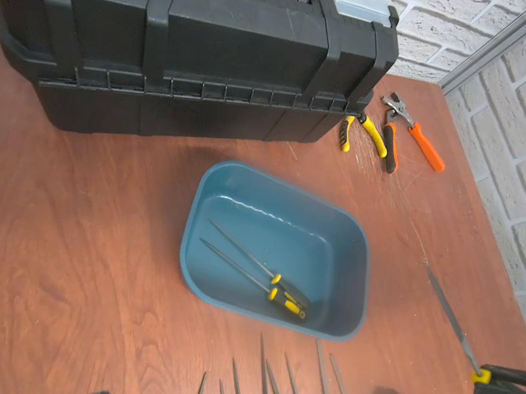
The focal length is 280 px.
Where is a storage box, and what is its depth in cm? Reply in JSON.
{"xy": [237, 61], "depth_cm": 28.5}
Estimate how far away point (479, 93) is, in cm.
67.0
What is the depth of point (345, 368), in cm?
40.1
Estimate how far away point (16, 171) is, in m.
0.311
